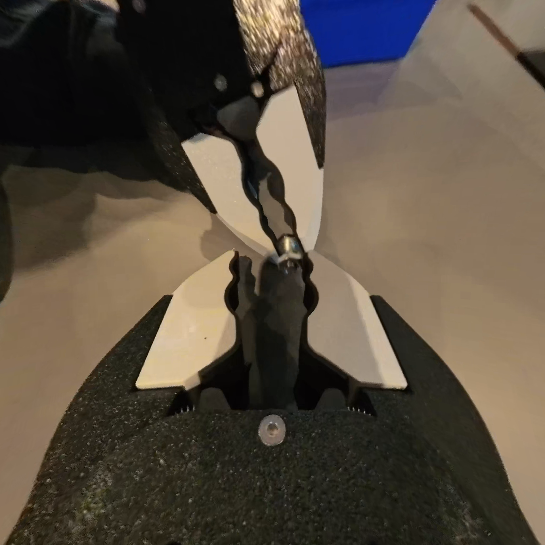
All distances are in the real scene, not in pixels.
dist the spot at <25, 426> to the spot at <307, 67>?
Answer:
around 23.3 centimeters
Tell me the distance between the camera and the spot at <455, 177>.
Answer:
around 21.2 centimeters
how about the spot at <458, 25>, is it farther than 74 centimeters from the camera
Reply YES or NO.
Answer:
NO
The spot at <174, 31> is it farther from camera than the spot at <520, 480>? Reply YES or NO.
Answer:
NO
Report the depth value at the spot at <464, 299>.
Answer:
around 16.8 centimeters
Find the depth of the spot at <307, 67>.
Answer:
around 10.8 centimeters
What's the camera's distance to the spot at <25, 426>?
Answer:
around 12.2 centimeters
